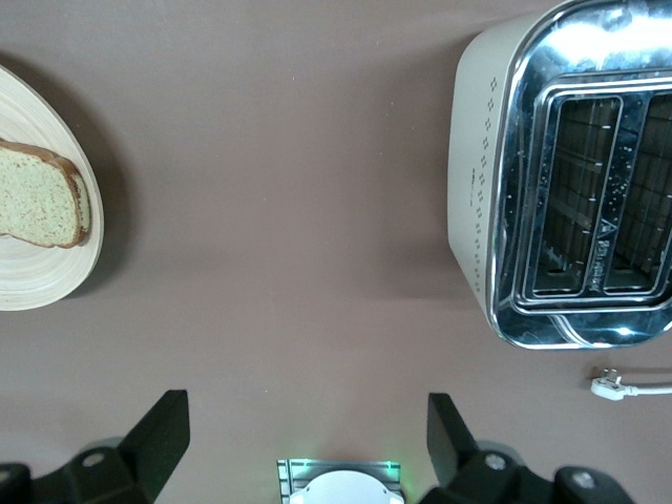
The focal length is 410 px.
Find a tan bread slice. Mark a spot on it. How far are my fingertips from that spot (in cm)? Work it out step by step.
Where the fingertips would meet: pixel (311, 401), depth ~ 16.4 cm
Tan bread slice: pixel (45, 212), depth ~ 43.9 cm
Ahead = object depth - fingertip depth = 43.9 - 16.4 = 27.5 cm
Right of the fingertips ~ -30.9 cm
Down from the fingertips ~ -10.5 cm
Straight-line distance = sqrt(ahead**2 + right**2 + down**2) = sqrt(27.5**2 + (-30.9)**2 + (-10.5)**2) = 42.7 cm
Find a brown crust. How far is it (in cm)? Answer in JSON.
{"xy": [61, 163], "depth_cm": 41.5}
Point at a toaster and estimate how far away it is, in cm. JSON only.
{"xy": [528, 76], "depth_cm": 24.4}
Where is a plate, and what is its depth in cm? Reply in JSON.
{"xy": [38, 275], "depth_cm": 49.6}
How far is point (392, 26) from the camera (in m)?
0.394
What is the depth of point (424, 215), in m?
0.471
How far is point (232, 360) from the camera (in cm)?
56.7
